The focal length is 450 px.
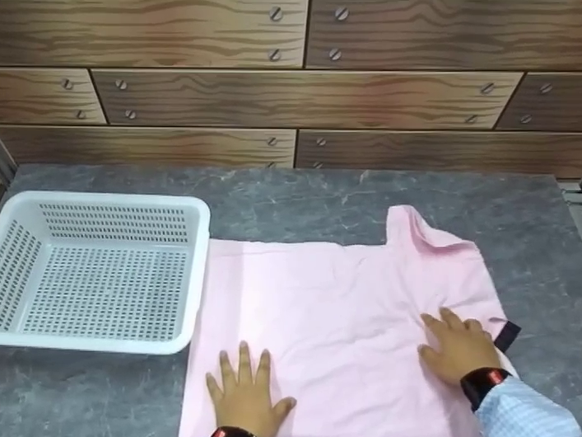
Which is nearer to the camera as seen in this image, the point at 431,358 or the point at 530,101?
the point at 431,358

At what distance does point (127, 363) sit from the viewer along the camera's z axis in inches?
26.49

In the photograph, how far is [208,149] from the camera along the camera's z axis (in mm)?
880

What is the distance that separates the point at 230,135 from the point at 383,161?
30.7 cm

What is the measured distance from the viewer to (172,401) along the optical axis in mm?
644

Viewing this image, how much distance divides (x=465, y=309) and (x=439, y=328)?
7.9 centimetres

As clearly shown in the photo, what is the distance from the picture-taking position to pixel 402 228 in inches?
33.14

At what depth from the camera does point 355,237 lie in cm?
83.0

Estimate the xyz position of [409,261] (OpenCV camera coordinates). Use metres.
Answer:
(0.205, 0.076, 0.806)

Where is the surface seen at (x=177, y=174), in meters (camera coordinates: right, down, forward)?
(-0.230, -0.090, 0.896)

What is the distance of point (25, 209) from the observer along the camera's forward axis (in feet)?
2.356

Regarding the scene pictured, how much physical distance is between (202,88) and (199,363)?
45.5 cm

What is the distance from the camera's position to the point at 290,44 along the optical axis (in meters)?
0.703

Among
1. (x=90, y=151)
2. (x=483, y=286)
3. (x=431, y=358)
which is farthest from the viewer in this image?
(x=90, y=151)

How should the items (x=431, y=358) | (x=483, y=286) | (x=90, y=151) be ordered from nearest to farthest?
(x=431, y=358), (x=483, y=286), (x=90, y=151)

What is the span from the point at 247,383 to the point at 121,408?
195mm

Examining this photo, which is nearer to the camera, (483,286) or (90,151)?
(483,286)

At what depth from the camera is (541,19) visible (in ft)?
2.264

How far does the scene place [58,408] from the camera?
0.625 metres

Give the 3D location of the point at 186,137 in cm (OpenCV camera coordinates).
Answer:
(-20.2, -15.7, 85.6)

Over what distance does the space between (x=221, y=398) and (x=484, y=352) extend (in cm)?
37.3

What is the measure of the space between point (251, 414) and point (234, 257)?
28.8cm
